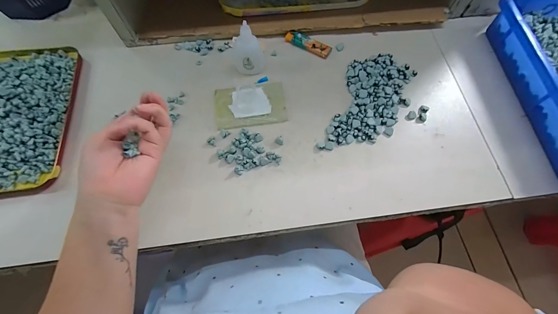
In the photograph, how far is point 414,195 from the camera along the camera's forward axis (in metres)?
0.346

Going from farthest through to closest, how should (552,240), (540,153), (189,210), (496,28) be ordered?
(552,240) → (496,28) → (540,153) → (189,210)

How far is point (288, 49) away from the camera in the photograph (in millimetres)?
436

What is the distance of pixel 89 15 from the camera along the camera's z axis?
49.1 centimetres

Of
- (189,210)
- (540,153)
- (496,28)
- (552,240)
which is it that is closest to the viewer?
(189,210)

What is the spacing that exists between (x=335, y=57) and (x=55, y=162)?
438 mm

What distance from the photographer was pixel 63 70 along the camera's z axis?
1.319 ft

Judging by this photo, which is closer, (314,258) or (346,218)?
(346,218)

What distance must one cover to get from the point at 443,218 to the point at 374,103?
398 mm

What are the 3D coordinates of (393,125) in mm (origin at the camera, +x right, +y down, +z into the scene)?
(169, -47, 382)

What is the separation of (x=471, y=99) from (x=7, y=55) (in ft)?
2.470

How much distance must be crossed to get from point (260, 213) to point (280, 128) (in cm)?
12.8

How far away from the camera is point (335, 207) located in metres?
0.337

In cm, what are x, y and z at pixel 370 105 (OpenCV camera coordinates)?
(13.7, -7.8, 38.5)

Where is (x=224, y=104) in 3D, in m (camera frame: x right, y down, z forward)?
(-0.082, -0.080, 0.392)

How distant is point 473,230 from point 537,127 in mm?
932

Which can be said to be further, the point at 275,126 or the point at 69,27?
the point at 69,27

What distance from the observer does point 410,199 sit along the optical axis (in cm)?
34.2

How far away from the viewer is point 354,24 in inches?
17.68

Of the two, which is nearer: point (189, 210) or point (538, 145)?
point (189, 210)

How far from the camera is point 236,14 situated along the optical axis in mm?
447

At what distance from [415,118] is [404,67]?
0.096 m

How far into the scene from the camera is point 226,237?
1.061ft
